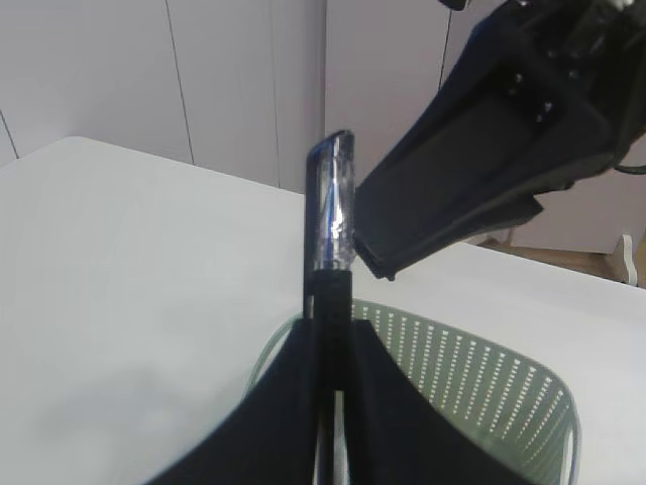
depth from camera for the point at column 82, row 465
A rough figure will do.
About 403 millimeters.

The pen located at column 331, row 218 or the point at column 595, row 129, which one's closer?
The pen located at column 331, row 218.

quick check: the point at column 412, row 389 or the point at column 93, row 51 closer to cam?
The point at column 412, row 389.

What's the as-the-crow-flies distance from the pen located at column 331, row 218 to the point at column 93, row 51? A rough figure will do.
About 948 millimeters.

Need depth of the point at column 400, row 317 from the camera. A rough figure will do.
About 416 millimeters.

The point at column 565, row 202 or the point at column 438, row 219, which one's closer?
The point at column 438, row 219.

